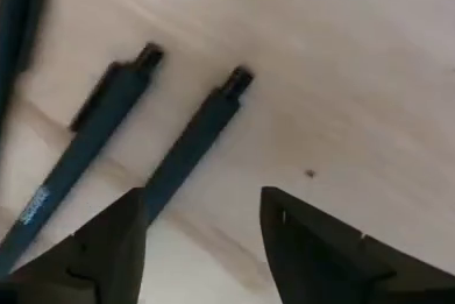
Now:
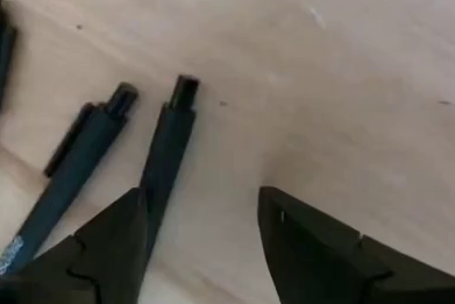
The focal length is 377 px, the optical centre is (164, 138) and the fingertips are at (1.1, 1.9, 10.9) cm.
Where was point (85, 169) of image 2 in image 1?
[108, 127]
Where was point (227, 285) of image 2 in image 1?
[239, 239]
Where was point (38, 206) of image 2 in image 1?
[63, 160]
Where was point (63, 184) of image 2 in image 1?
[87, 141]
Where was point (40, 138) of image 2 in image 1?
[66, 93]
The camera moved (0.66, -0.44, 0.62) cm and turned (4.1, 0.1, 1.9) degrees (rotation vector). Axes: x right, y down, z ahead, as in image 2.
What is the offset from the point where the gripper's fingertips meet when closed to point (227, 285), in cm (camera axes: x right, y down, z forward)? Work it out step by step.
In image 1: (239, 239)
Lens distortion: small
With the camera's turn undone = (239, 239) rotated by (-4.1, -0.1, -1.9) degrees = (244, 266)
Disparity in y = 266 - 285 = -19 px
Pixels from centre = 266 - 138 = 128 px
Depth = (focal length × move down - pixels from centre × move ahead) / disparity = (377 × (-0.44) - 128 × 0.62) / (-19) = (-165.88 - 79.36) / (-19) = -245.24 / (-19) = 12.9 cm
Right of the camera = (x - centre x) × depth / focal length = (227 - 164) × 12.9 / 377 = 2.2 cm
Down from the camera = (y - centre y) × depth / focal length = (285 - 138) × 12.9 / 377 = 5.0 cm
Offset = (right, down, depth) - fingertips = (2.2, 5.0, 12.9) - (1.1, 1.9, 10.9) = (1.1, 3.1, 2.0) cm
If I closed now, would that point be between the fingertips? no
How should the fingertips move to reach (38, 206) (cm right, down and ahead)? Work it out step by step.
In image 1: (63, 160)
Lens distortion: small
With the camera's turn undone = (63, 160) rotated by (-4.1, -0.1, -1.9) degrees = (63, 191)
Disparity in x = 63 - 38 = 25 px
Pixels from centre = 63 - 164 = -101 px
Depth = (focal length × move right - pixels from centre × move ahead) / disparity = (377 × 0.66 - (-101) × 0.62) / 25 = (248.82 - (-62.62)) / 25 = 311.44 / 25 = 12.5 cm
Right of the camera = (x - centre x) × depth / focal length = (38 - 164) × 12.5 / 377 = -4.2 cm
Down from the camera = (y - centre y) × depth / focal length = (206 - 138) × 12.5 / 377 = 2.3 cm
Offset = (right, down, depth) - fingertips = (-4.2, 2.3, 12.5) - (1.1, 1.9, 10.9) = (-5.3, 0.4, 1.6) cm
If I closed now, would that point be between the fingertips? no
